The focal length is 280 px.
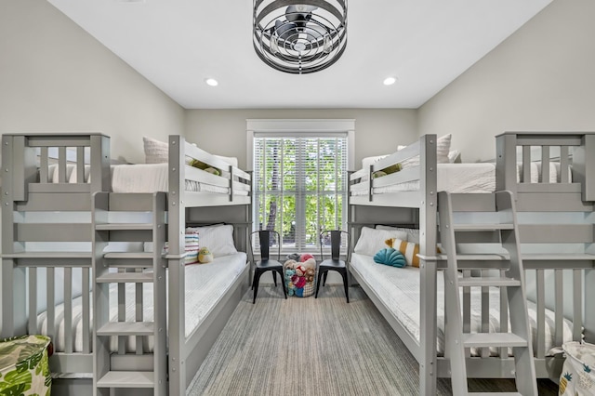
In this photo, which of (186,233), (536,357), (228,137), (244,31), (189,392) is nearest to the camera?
(536,357)

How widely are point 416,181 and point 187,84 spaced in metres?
2.70

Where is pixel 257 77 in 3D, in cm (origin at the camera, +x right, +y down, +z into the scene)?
(-42, -128, 293)

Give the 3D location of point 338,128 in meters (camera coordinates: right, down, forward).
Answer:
(0.58, -0.98, 3.91)

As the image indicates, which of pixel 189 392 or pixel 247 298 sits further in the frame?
pixel 247 298

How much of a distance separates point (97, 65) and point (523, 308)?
11.0 feet

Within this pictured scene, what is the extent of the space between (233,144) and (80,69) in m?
2.00

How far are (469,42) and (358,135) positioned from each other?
1.77m

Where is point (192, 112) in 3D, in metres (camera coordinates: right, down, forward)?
(-1.50, -1.22, 3.97)

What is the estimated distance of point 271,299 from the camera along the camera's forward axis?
11.0 feet

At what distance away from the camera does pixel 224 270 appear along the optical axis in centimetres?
267

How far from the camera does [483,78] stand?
2.57m

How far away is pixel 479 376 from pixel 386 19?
7.65ft

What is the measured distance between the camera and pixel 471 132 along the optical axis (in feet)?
9.10

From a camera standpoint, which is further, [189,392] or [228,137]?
[228,137]

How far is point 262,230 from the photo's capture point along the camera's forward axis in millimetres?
3959

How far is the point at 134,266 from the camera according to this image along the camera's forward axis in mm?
1486

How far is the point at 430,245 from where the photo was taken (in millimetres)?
1494

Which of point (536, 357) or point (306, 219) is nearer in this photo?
point (536, 357)

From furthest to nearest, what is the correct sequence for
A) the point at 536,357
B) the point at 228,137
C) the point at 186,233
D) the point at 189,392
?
the point at 228,137 > the point at 186,233 > the point at 189,392 > the point at 536,357

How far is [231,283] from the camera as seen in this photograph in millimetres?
2619

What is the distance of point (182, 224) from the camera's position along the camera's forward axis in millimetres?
1560

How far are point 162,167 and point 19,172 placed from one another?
74 centimetres
